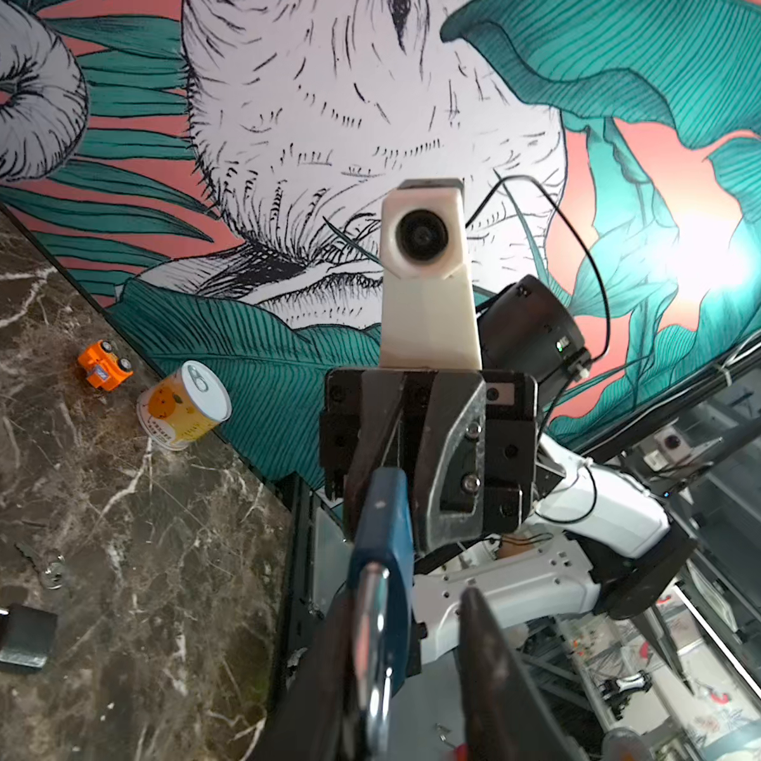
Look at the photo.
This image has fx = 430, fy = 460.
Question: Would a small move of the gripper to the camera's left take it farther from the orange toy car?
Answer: No.

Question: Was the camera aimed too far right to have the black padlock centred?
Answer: Yes.

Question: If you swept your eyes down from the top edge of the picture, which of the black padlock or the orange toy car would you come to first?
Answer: The orange toy car.

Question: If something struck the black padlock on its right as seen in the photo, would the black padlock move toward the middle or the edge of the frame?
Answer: The edge.

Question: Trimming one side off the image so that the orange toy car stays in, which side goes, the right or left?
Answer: Right.

